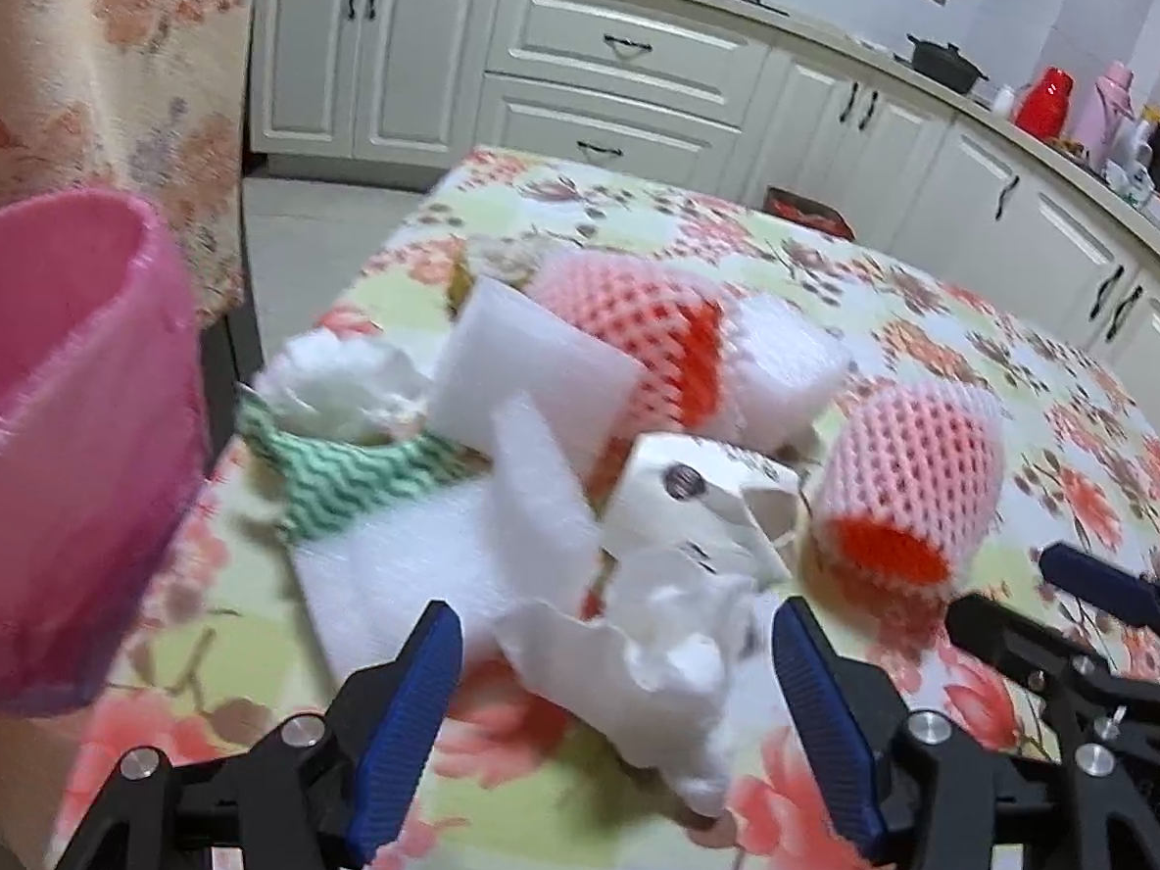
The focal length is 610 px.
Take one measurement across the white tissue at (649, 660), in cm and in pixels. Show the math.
Real span ≈ 5.7 cm
Opposite edges: (599, 730), (713, 574)
Span in pixels = √((713 - 599)² + (730 - 574)²) = 193 px
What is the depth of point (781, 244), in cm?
49.0
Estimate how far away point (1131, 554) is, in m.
0.330
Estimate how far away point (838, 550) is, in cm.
24.5
